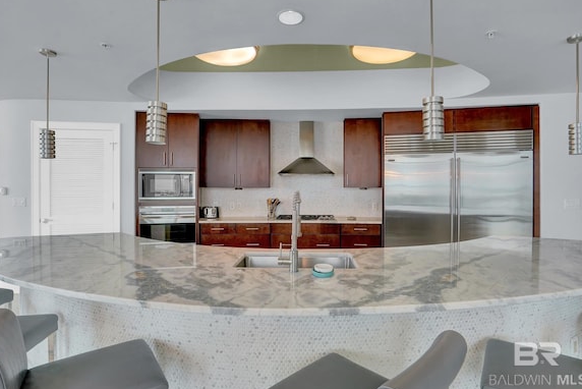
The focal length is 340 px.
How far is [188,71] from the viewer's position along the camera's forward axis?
4166 mm

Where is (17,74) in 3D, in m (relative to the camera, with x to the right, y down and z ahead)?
(-2.54, -1.11, 3.26)

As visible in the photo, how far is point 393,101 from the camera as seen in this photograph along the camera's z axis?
405 cm

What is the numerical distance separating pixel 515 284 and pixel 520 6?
5.33 feet

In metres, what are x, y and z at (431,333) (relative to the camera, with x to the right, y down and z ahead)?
(0.61, 0.60, 1.47)

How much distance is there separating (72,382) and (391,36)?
254cm

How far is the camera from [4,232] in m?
4.25

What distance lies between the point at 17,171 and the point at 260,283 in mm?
4162

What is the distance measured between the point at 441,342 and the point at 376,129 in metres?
3.93

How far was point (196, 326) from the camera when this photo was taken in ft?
4.79

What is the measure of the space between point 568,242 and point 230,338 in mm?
2318

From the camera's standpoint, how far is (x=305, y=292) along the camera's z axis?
1.36m

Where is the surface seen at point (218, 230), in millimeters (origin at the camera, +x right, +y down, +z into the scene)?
(-945, 470, 4504)

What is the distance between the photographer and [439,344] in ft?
3.31

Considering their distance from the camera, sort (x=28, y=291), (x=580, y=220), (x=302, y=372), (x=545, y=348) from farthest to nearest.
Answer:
(x=580, y=220) > (x=28, y=291) > (x=545, y=348) > (x=302, y=372)

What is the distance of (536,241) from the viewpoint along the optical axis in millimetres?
2363

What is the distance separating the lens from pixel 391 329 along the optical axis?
145cm

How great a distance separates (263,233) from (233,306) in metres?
3.30

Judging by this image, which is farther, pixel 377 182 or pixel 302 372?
pixel 377 182

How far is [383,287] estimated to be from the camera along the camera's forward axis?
1.41 m

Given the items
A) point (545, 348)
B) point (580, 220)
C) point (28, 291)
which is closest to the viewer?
point (545, 348)

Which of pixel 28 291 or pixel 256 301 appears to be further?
pixel 28 291
